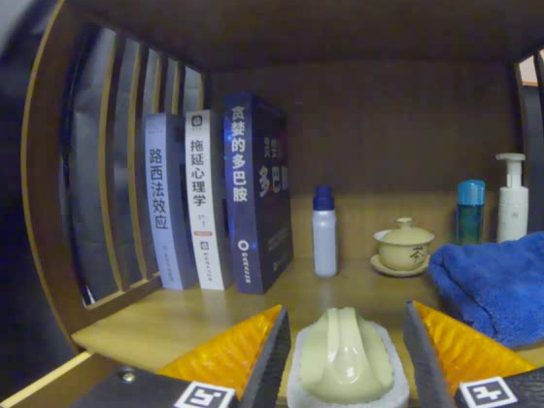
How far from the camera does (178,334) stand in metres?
0.278

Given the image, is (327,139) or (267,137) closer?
(267,137)

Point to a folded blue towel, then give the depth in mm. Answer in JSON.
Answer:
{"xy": [531, 283], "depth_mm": 194}

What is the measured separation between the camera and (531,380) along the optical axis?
0.052 meters

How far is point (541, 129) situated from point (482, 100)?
11.8 centimetres

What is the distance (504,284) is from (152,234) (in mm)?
399

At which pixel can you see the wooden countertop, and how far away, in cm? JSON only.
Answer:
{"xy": [157, 326], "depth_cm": 29.0}

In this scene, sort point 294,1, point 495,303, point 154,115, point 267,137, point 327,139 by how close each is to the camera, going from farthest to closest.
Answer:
point 327,139
point 267,137
point 154,115
point 294,1
point 495,303

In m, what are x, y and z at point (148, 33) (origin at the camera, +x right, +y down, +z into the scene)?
(-0.186, -0.253, 0.350)

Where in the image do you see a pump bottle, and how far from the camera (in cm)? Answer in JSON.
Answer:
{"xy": [512, 198], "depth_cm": 34.6}

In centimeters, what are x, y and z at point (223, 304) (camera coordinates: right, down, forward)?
(-6.0, 13.1, 35.0)

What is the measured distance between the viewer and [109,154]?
0.323 m

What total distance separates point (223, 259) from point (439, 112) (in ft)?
1.368

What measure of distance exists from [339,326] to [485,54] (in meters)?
0.493

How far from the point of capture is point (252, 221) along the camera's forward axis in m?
0.372

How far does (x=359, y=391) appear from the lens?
144mm

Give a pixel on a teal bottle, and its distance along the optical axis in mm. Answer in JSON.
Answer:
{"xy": [469, 211], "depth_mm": 366}

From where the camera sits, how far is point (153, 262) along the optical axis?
39.9cm

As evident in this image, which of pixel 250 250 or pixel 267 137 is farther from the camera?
pixel 267 137

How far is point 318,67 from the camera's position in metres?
0.488

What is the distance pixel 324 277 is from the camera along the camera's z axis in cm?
41.8

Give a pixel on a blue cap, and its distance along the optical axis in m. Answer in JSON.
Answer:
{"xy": [324, 198], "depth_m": 0.421}

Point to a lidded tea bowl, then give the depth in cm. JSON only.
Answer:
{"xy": [403, 247], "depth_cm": 37.0}
